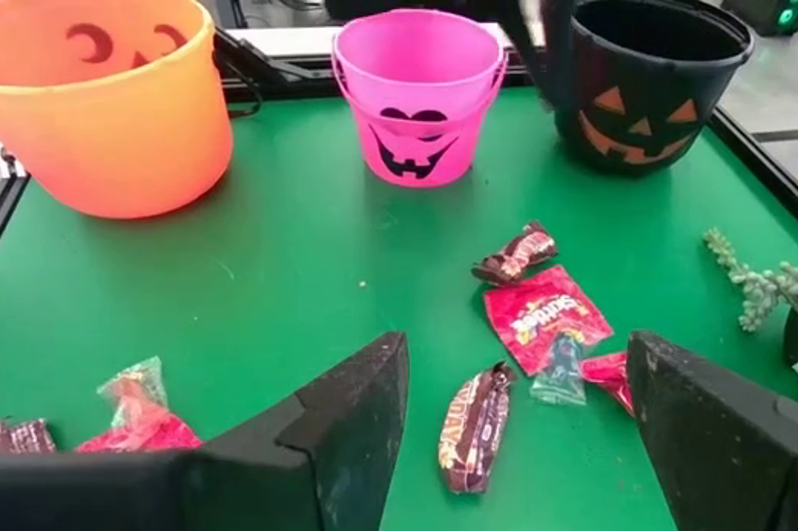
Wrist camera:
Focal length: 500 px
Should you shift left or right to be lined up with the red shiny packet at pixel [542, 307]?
right
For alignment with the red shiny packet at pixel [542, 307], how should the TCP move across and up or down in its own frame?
1.8 inches right, 4.3 inches down
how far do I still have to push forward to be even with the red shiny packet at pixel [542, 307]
10.3 inches
